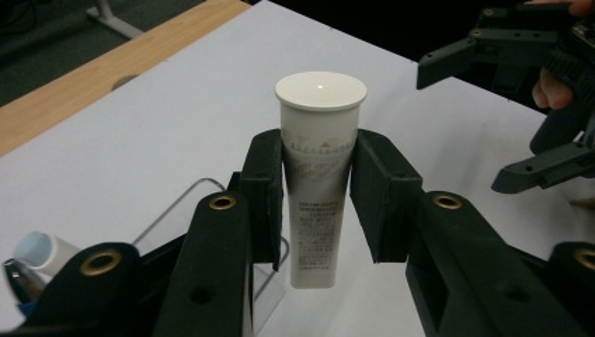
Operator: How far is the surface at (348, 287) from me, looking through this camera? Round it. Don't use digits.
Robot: nine inches
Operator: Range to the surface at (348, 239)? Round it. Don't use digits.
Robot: ten inches
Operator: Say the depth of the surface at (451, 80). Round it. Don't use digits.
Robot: fifteen inches
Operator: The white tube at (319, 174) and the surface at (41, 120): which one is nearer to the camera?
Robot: the white tube at (319, 174)
